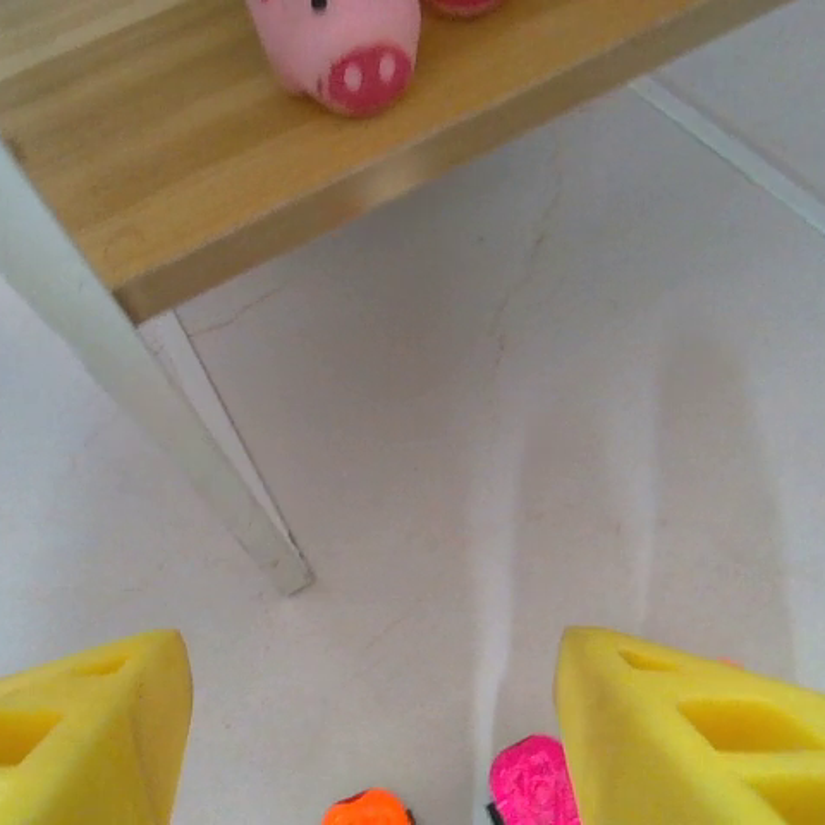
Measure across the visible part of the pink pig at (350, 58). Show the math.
Actual size ≈ 2.8 cm
Endpoints: (268, 58), (415, 58)
Size in pixels = 415 − 268 = 147 px
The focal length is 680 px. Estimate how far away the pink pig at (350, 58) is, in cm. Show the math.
Depth = focal length × actual size ÷ size in pixels = 680 × 2.8 ÷ 147 = 13.0 cm
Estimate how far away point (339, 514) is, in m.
0.26
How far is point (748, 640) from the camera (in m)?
0.22
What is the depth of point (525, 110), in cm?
13.4
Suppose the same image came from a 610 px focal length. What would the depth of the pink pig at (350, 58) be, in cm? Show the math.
Depth = focal length × actual size ÷ size in pixels = 610 × 2.8 ÷ 147 = 11.6 cm
